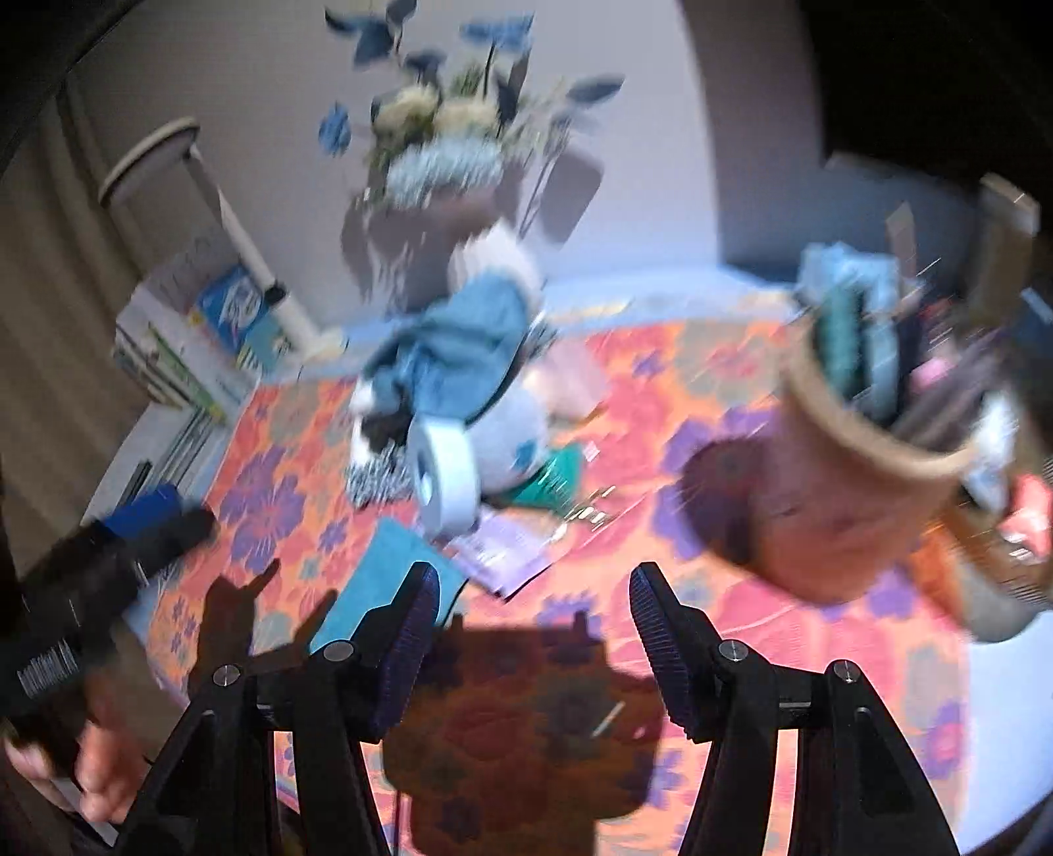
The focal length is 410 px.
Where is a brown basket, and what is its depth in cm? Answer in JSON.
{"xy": [846, 500], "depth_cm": 11.1}
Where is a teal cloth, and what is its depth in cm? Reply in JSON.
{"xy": [393, 551], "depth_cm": 27.8}
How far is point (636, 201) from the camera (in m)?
0.385
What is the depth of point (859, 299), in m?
0.109
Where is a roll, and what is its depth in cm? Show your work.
Location: (440, 459)
Opposite edges: (431, 418), (457, 535)
Span in the image = sqrt((457 - 431)^2 + (535 - 418)^2) = 120 px
Real span ≈ 6.4 cm
Distance = focal length * real span / span in the image = 410 * 6.4 / 120 = 21.9 cm
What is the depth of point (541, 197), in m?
0.397
